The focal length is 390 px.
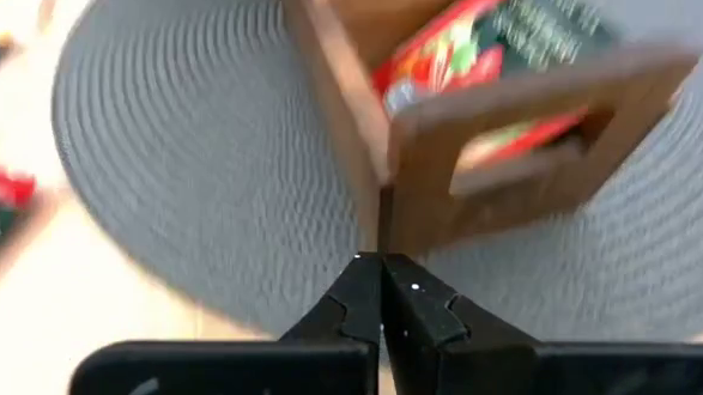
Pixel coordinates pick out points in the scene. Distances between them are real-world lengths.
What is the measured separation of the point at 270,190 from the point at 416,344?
9.3cm

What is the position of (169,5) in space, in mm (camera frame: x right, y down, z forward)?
(-109, -115, 228)

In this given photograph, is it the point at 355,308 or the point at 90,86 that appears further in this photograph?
the point at 90,86

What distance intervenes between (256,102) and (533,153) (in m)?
0.118

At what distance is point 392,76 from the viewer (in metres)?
0.166

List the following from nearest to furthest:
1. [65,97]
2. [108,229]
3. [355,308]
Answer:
1. [355,308]
2. [108,229]
3. [65,97]

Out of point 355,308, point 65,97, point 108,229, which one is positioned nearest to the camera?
point 355,308

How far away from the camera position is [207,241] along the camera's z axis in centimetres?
13.7

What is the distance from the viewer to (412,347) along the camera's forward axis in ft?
0.244

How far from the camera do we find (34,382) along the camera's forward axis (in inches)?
4.48

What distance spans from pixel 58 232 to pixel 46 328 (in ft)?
0.124

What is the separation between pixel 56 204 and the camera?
0.496 ft

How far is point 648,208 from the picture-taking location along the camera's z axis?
0.142 m

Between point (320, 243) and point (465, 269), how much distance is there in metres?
0.050

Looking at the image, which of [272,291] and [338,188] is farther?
[338,188]

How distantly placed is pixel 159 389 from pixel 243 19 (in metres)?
0.218

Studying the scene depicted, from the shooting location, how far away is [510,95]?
8.9 centimetres

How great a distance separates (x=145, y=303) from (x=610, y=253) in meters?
0.158

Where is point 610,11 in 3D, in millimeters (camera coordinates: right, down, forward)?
(135, -97, 204)

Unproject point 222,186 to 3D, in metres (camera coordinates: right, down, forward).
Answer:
(-0.050, -0.004, 0.150)

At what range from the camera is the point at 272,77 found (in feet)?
0.608

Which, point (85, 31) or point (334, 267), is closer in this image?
point (334, 267)

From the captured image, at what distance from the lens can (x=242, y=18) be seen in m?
0.216
